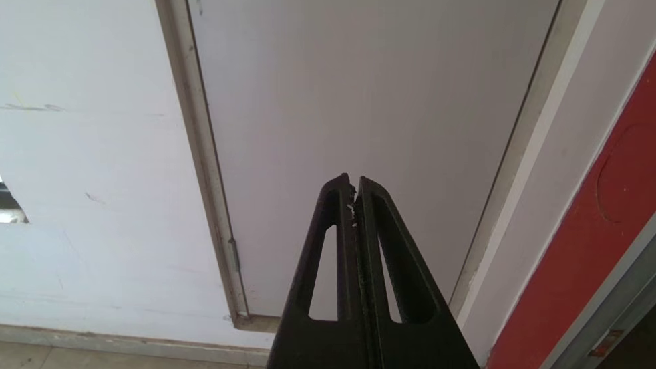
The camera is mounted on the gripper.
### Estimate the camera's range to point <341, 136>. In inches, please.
31.2 inches

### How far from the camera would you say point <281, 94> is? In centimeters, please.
75.0 centimeters

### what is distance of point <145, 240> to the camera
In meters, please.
0.964 meters

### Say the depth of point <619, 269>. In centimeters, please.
64.6 centimeters

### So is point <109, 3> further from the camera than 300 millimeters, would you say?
yes

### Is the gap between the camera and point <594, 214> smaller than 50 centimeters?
no

